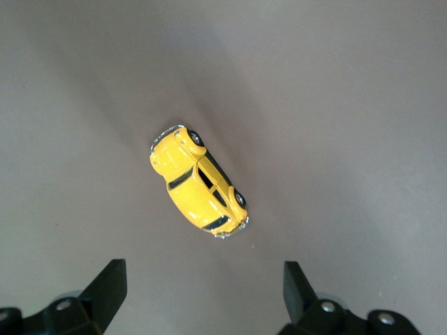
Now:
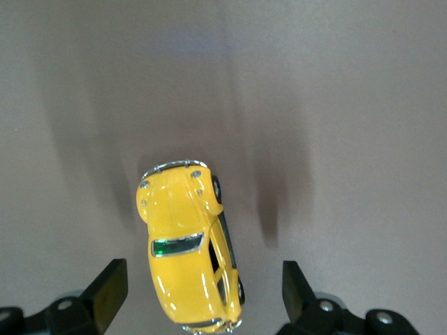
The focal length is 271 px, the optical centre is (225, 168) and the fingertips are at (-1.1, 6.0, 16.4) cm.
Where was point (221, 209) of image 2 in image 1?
[204, 149]
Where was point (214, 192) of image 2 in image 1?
[192, 140]
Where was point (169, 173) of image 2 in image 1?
[163, 140]
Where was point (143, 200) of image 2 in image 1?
[154, 162]
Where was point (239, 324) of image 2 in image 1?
[248, 220]
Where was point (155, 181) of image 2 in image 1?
[157, 148]
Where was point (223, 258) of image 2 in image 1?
[214, 178]
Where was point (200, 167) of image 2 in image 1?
[178, 128]
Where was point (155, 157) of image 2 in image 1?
[152, 126]
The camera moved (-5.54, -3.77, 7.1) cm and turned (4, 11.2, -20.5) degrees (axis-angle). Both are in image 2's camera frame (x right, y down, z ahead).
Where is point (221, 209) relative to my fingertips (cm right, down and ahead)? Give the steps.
Same point in image 1: (204, 149)
Lens distortion: small
With the camera's turn undone = (204, 149) rotated by (-4, -11.2, 20.5) degrees = (155, 151)
Disparity in x = 155 - 221 = -66 px
Pixels from centre = 155 - 225 = -70 px
Depth = (focal length * move right - pixels from centre * move ahead) / disparity = (271 * (-5.54) - (-70) * 7.1) / (-66) = (-1501.34 - (-497)) / (-66) = -1004.34 / (-66) = 15.2 cm
Right of the camera = (x - centre x) * depth / focal length = (221 - 225) * 15.2 / 271 = -0.2 cm
Down from the camera = (y - centre y) * depth / focal length = (209 - 168) * 15.2 / 271 = 2.3 cm
Offset = (right, down, depth) - fingertips = (-0.2, 2.3, 15.2) - (-1.1, 6.0, 16.4) = (0.9, -3.7, -1.2) cm
Is that point where the fingertips would close? no
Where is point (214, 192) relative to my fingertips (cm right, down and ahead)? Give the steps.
Same point in image 1: (192, 140)
Lens distortion: small
With the camera's turn undone = (192, 140) rotated by (-4, -11.2, 20.5) degrees = (147, 138)
Disparity in x = 147 - 214 = -67 px
Pixels from centre = 147 - 225 = -78 px
Depth = (focal length * move right - pixels from centre * move ahead) / disparity = (271 * (-5.54) - (-78) * 7.1) / (-67) = (-1501.34 - (-553.8)) / (-67) = -947.54 / (-67) = 14.1 cm
Right of the camera = (x - centre x) * depth / focal length = (214 - 225) * 14.1 / 271 = -0.6 cm
Down from the camera = (y - centre y) * depth / focal length = (192 - 168) * 14.1 / 271 = 1.2 cm
Offset = (right, down, depth) - fingertips = (-0.6, 1.2, 14.1) - (-1.1, 6.0, 16.4) = (0.5, -4.8, -2.3) cm
Is that point where the fingertips would close? no
